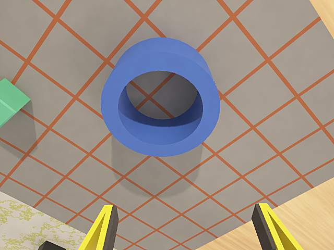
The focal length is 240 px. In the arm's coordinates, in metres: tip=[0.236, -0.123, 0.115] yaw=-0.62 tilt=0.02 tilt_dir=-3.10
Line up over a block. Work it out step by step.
Block: pixel (10, 100)
Where the gripper would land: (177, 83)
Offset right in the picture ≈ -0.166 m
Offset up in the picture ≈ -0.008 m
Picture right, in the arm's axes = (cos(yaw), sin(yaw)) = (cos(-0.62), sin(-0.62)) = (0.814, -0.581)
Picture up, in the arm's axes = (-sin(yaw), cos(yaw)) = (0.581, 0.814)
Move = offset right × picture right + offset up × picture up = -0.166 × (0.814, -0.581) + (-0.008) × (0.581, 0.814) = (-0.140, 0.090) m
New position = tip + move = (0.236, -0.123) + (-0.140, 0.090) = (0.096, -0.033) m
Length of the move = √((-0.140)² + 0.090²) = 0.166 m
Already lined up (within 0.02 m)? 0.166 ≥ 0.02, so no
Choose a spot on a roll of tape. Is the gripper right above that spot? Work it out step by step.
Roll of tape: pixel (155, 130)
Where the gripper would land: (177, 83)
Offset right in the picture ≈ -0.023 m
Offset up in the picture ≈ -0.043 m
Picture right, in the arm's axes = (cos(yaw), sin(yaw)) = (cos(-0.62), sin(-0.62)) = (0.814, -0.581)
Picture up, in the arm's axes = (-sin(yaw), cos(yaw)) = (0.581, 0.814)
Move = offset right × picture right + offset up × picture up = -0.023 × (0.814, -0.581) + (-0.043) × (0.581, 0.814) = (-0.044, -0.022) m
New position = tip + move = (0.236, -0.123) + (-0.044, -0.022) = (0.192, -0.145) m
Length of the move = √((-0.044)² + (-0.022)²) = 0.049 m
Lined up (within 0.02 m)? 0.049 ≥ 0.02, so no
